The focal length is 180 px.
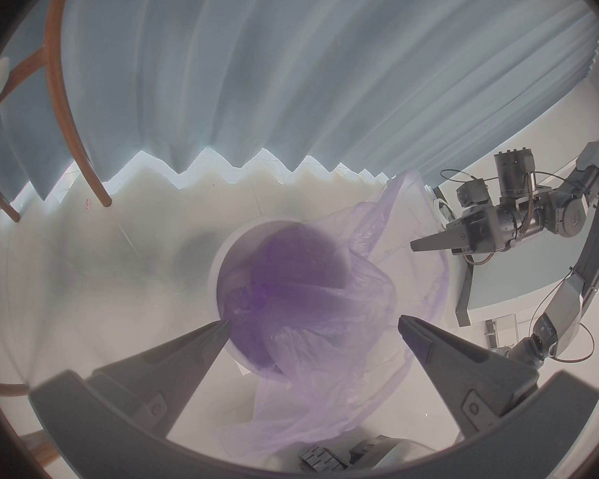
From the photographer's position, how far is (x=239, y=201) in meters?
0.507

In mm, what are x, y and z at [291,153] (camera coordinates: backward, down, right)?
(-565, -288, -30)

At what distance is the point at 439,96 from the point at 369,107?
31.7 cm

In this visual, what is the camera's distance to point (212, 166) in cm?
49.8

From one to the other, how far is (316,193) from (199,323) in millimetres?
568

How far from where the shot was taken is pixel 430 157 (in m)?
0.927

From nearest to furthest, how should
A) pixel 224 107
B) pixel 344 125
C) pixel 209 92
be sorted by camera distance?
pixel 209 92, pixel 224 107, pixel 344 125

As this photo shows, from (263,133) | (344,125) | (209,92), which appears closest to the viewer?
(209,92)

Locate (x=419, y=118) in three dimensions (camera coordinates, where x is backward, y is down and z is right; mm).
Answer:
(-551, -502, 490)

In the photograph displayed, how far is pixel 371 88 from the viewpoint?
431 mm

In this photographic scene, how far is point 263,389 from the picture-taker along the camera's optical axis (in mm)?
337

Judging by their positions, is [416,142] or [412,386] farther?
[416,142]

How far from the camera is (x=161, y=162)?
41.5cm

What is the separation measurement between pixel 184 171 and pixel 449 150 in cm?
144.2

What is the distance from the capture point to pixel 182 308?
0.340 m

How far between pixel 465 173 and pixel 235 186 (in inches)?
86.29

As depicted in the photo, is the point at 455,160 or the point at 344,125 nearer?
the point at 344,125

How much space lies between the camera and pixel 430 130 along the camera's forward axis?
2.118 ft

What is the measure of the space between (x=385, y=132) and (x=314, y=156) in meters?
0.319

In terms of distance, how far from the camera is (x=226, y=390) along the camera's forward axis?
0.307m

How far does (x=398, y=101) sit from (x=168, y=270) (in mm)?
804

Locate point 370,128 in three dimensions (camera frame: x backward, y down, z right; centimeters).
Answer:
(-53.9, -39.2, 24.7)

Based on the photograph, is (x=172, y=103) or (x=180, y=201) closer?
(x=172, y=103)
